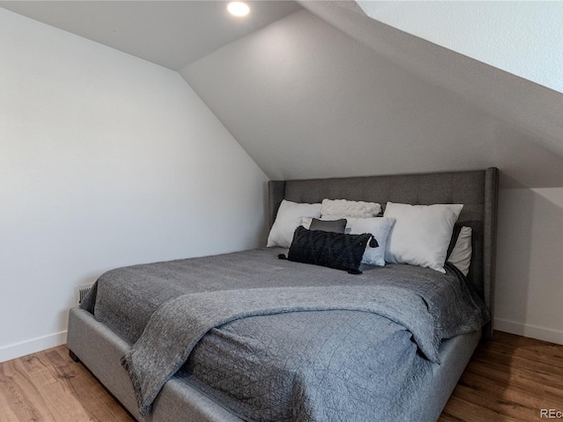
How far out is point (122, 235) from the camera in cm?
263

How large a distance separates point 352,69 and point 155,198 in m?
1.92

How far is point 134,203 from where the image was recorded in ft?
8.84

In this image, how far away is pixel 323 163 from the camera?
10.2ft

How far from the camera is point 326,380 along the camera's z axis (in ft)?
3.05

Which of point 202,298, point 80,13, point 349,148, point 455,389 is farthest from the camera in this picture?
point 349,148

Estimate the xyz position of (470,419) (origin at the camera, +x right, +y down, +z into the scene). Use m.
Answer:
(0.89, 0.99, 1.49)

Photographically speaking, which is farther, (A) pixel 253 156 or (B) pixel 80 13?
(A) pixel 253 156

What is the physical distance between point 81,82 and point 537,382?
3588 mm

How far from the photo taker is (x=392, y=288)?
1.60 meters

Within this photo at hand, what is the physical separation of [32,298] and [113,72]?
1790mm

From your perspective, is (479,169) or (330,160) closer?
(479,169)

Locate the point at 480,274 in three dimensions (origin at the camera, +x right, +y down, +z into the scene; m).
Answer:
(1.44, 0.46, 2.28)

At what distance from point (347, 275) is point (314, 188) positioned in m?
1.51

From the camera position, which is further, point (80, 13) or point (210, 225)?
point (210, 225)

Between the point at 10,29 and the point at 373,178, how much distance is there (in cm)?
287

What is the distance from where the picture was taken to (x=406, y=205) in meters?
2.40

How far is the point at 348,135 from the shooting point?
8.73 ft

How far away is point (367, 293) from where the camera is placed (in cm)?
148

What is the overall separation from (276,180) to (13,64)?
2.37 m

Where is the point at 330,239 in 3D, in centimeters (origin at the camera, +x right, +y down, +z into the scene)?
(35, 20, 224)

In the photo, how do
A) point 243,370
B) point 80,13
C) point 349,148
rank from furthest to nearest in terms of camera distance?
1. point 349,148
2. point 80,13
3. point 243,370

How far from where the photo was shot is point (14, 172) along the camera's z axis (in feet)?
7.00
